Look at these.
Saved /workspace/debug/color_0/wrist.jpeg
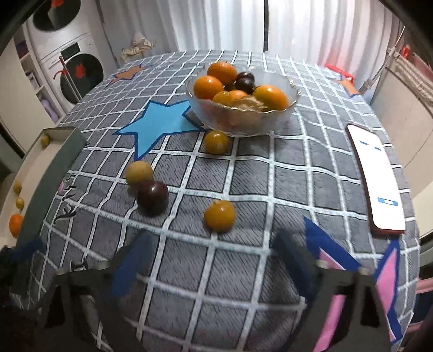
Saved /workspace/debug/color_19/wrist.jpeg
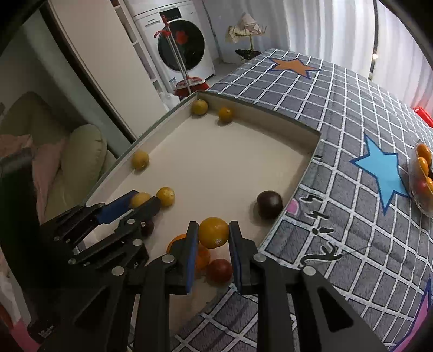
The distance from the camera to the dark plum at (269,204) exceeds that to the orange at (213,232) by 3.9 cm.
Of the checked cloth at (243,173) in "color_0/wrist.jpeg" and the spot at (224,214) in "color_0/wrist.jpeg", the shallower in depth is the spot at (224,214) in "color_0/wrist.jpeg".
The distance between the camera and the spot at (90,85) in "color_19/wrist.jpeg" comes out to 53.9 cm.
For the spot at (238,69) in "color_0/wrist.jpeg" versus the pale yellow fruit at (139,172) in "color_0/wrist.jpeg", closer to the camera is the pale yellow fruit at (139,172) in "color_0/wrist.jpeg".
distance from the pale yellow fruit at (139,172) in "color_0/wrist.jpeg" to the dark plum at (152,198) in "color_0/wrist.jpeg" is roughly 3.0 cm
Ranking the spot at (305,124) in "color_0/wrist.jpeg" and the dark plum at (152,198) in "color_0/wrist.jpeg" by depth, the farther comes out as the spot at (305,124) in "color_0/wrist.jpeg".
